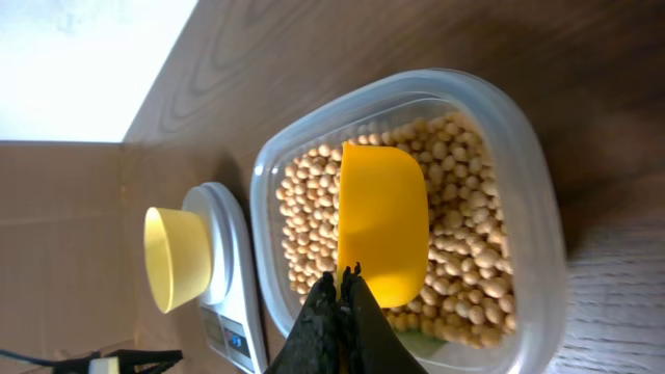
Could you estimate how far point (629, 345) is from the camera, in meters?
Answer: 0.130 m.
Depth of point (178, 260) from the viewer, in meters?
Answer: 0.342 m, roughly.
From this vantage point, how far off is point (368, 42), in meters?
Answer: I'd say 0.227 m.
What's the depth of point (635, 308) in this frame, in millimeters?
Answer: 128 mm or so.
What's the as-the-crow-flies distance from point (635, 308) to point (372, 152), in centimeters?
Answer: Somewhere around 11.7 cm.
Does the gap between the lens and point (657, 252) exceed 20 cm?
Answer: no
